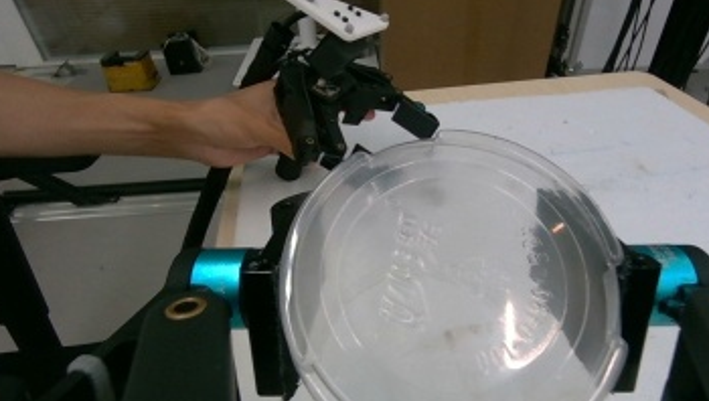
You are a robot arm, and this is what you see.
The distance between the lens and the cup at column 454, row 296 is 9 centimetres.
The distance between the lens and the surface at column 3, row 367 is 51 centimetres.
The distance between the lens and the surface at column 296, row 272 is 9 centimetres.
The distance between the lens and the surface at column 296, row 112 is 31 centimetres.
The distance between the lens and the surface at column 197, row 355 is 6 centimetres.
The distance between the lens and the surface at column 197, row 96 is 216 centimetres.
